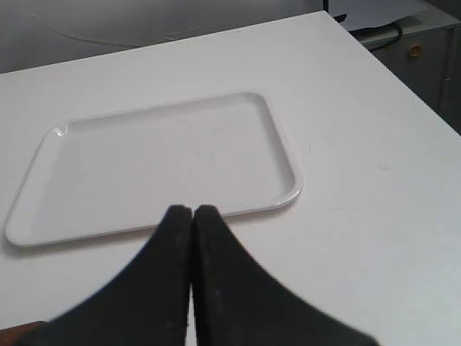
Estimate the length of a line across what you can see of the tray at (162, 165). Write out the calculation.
True size ≈ 27.3 cm
Edges: (19, 188), (286, 146)
Size in the image = √((286 − 19)² + (188 − 146)²) = 270 px
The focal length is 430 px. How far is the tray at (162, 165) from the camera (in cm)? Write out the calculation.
Distance from the camera = focal length × true size ÷ size in the image = 430 × 27.3 ÷ 270 = 43.5 cm
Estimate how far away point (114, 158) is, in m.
0.47
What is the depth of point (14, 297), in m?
0.33
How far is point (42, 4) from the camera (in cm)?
76.4
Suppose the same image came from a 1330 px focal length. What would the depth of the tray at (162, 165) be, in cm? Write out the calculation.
Distance from the camera = focal length × true size ÷ size in the image = 1330 × 27.3 ÷ 270 = 134.5 cm
